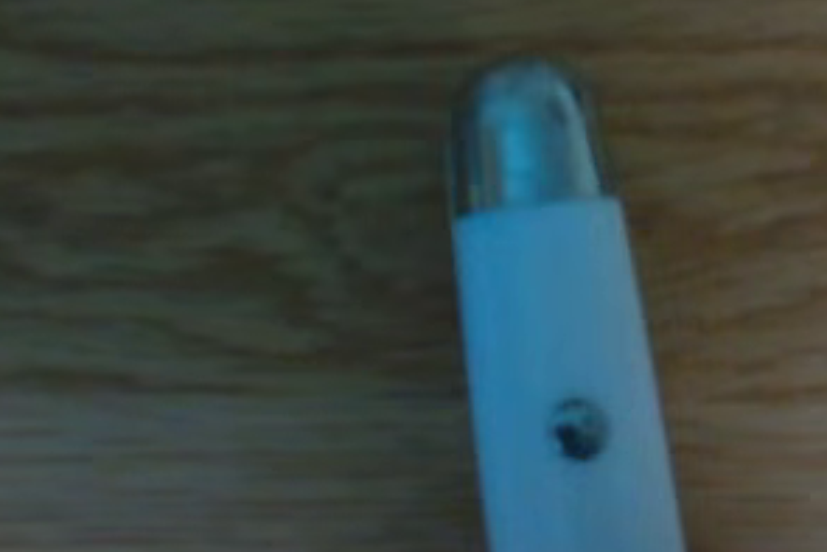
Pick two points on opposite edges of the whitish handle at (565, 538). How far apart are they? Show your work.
Physical size ≈ 1.5 cm
Endpoints: (493, 549), (676, 523)
Size in pixels = √((676 - 493)² + (549 - 523)²) = 185 px
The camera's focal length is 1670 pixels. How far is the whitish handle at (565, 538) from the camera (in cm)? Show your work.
Distance = focal length · physical size / size in pixels = 1670 · 1.5 / 185 = 13.5 cm
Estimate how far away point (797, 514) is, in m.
0.156
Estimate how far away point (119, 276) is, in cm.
15.9
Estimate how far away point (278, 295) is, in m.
0.159
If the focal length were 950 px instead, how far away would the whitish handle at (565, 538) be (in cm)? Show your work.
Distance = focal length · physical size / size in pixels = 950 · 1.5 / 185 = 7.7 cm
